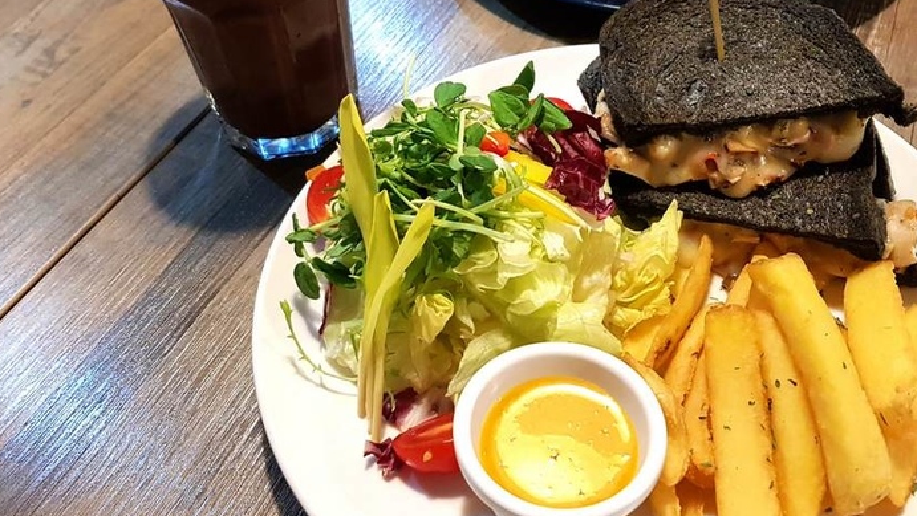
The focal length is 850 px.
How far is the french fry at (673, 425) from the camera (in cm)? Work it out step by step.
Endpoints: (630, 354), (670, 486)
Physical size ≈ 4.4 cm
Size in pixels = √((670 - 630)² + (486 - 354)²) = 138 px
Depth = focal length × physical size / size in pixels = 850 × 4.4 / 138 = 27.1 cm
